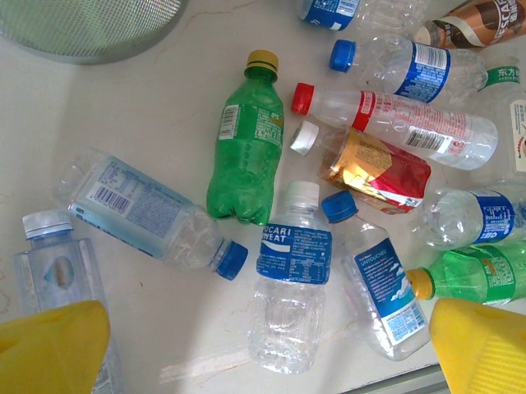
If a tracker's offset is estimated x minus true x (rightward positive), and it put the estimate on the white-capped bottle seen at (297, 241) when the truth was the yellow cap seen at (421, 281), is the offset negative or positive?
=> negative
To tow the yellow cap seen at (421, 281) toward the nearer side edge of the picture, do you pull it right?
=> yes
